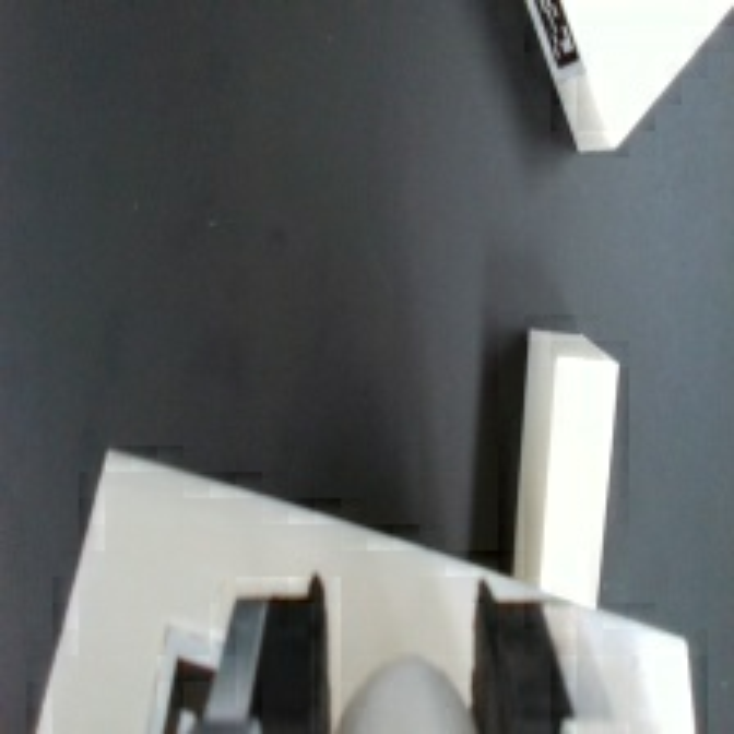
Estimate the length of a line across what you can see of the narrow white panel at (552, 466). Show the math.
Physical size ≈ 3.3 cm
Edge pixels: (520, 464), (608, 471)
Size in pixels = √((608 − 520)² + (471 − 464)²) = 88 px
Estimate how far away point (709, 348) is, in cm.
20.1
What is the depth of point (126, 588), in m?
0.14
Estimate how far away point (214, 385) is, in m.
0.20
